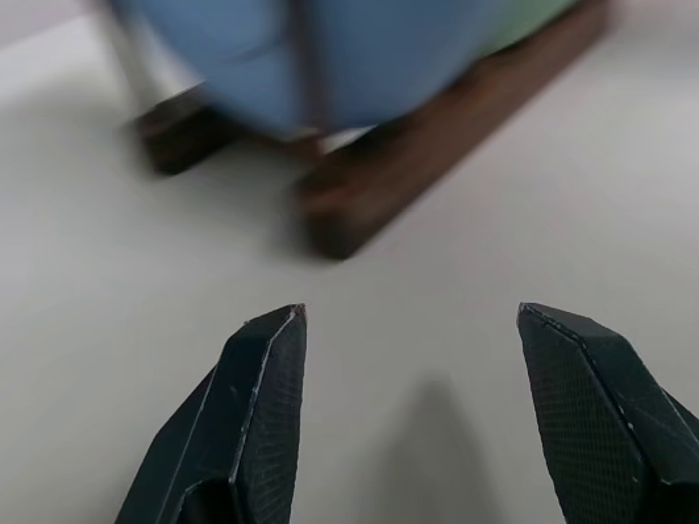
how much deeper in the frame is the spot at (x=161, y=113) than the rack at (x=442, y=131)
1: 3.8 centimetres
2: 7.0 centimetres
1

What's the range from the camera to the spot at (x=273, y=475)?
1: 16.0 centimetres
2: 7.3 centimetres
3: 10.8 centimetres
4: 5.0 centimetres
2

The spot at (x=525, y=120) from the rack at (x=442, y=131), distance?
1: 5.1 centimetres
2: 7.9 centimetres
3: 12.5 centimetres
1

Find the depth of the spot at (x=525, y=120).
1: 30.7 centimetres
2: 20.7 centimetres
2

